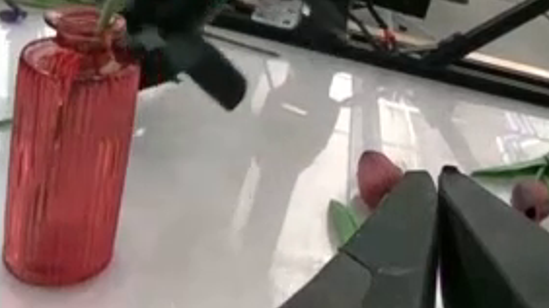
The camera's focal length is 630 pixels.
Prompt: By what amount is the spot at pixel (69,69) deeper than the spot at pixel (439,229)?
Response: I'd say 8.5in.

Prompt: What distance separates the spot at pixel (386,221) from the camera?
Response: The depth is 3.3in.

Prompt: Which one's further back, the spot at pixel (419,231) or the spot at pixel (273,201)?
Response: the spot at pixel (273,201)

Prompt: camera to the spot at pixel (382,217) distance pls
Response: Maybe 3.4in.

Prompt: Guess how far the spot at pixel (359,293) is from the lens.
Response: 2.6in or so.

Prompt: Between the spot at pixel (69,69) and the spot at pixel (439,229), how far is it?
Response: It comes to 9.8in.

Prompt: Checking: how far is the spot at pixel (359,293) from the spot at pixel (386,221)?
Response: Around 0.8in, point to point.

